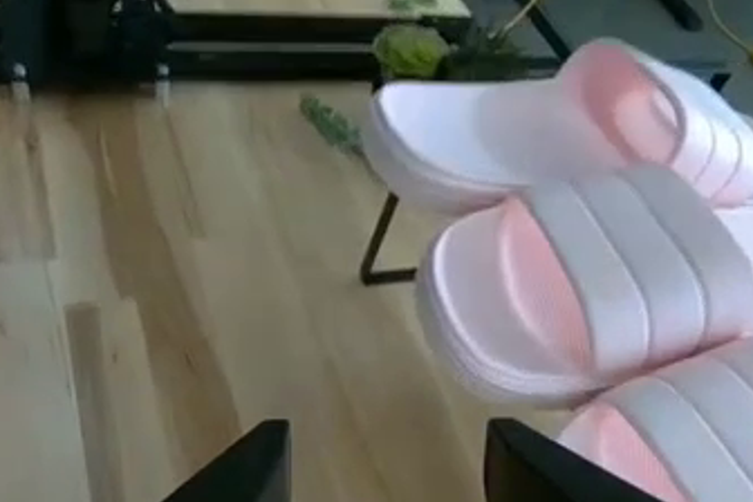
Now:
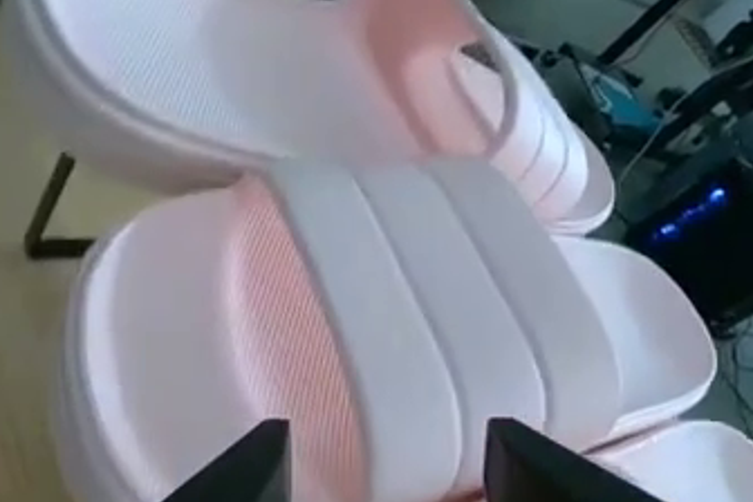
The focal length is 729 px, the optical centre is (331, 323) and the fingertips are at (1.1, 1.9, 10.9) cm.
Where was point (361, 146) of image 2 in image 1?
[584, 170]
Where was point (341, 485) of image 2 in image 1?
[581, 356]
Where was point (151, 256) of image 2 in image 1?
[463, 246]
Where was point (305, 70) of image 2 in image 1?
[542, 128]
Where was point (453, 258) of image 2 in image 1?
[639, 226]
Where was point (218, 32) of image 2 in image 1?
[485, 116]
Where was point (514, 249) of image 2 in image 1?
[681, 217]
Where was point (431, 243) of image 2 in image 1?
[624, 218]
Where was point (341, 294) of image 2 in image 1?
[570, 253]
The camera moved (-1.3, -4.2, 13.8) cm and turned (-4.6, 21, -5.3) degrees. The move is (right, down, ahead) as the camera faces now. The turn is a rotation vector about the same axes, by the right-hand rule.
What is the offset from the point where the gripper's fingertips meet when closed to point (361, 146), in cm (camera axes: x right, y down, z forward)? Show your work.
In image 1: (584, 170)
Lens distortion: small
Corrected for the turn = (584, 170) rotated by (4.6, -21, 5.3) degrees = (325, 129)
Parallax in x = 325 - 361 = -36 px
Pixels from centre = 325 - 331 = -6 px
Depth = (focal length · move right - pixels from centre · move ahead) / parallax = (729 · (-1.3) - (-6) · 13.8) / (-36) = (-947.7 - (-82.8)) / (-36) = -864.9 / (-36) = 24.0 cm
Right of the camera = (x - centre x) · depth / focal length = (361 - 331) · 24.0 / 729 = 1.0 cm
Down from the camera = (y - centre y) · depth / focal length = (146 - 323) · 24.0 / 729 = -5.8 cm
Offset = (right, down, depth) - fingertips = (1.0, -5.8, 24.0) - (1.1, 1.9, 10.9) = (-0.1, -7.7, 13.1) cm
Between the fingers? no
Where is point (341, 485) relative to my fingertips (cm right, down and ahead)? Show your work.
In image 1: (581, 356)
Lens distortion: small
Corrected for the turn = (581, 356) rotated by (4.6, -21, 5.3) degrees = (304, 306)
Parallax in y = 306 - 485 = -179 px
Pixels from centre = 306 - 323 = -17 px
Depth = (focal length · move down - pixels from centre · move ahead) / parallax = (729 · (-4.2) - (-17) · 13.8) / (-179) = (-3061.8 - (-234.6)) / (-179) = -2827.2 / (-179) = 15.8 cm
Right of the camera = (x - centre x) · depth / focal length = (341 - 331) · 15.8 / 729 = 0.2 cm
Down from the camera = (y - centre y) · depth / focal length = (485 - 323) · 15.8 / 729 = 3.5 cm
Offset = (right, down, depth) - fingertips = (0.2, 3.5, 15.8) - (1.1, 1.9, 10.9) = (-0.9, 1.6, 4.9) cm
Between the fingers? no
